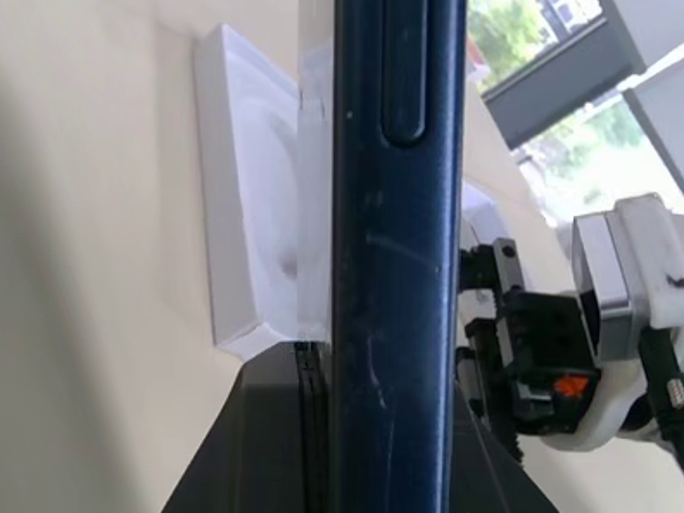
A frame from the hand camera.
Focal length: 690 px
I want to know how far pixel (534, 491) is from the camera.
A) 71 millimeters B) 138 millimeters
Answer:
A
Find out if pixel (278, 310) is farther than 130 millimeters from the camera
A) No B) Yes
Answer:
B
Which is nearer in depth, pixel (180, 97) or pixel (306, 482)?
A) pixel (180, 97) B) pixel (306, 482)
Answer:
B
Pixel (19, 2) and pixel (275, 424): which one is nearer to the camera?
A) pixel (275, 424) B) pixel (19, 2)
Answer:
A
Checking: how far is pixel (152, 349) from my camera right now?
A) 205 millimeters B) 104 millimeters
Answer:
A
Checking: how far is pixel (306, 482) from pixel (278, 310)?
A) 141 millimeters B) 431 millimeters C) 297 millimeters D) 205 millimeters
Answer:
D
